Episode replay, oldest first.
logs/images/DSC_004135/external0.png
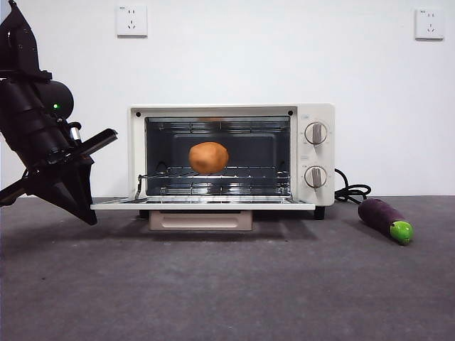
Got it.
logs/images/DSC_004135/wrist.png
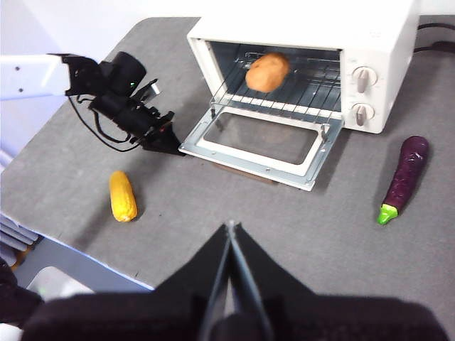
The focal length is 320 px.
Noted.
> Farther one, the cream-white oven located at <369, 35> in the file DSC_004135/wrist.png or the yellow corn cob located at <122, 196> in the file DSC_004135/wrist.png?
The yellow corn cob
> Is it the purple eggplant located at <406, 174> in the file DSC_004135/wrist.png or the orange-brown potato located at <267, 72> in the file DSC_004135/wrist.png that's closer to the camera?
The purple eggplant
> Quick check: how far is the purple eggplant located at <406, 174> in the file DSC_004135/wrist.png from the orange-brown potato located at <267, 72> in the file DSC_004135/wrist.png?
29.3 cm
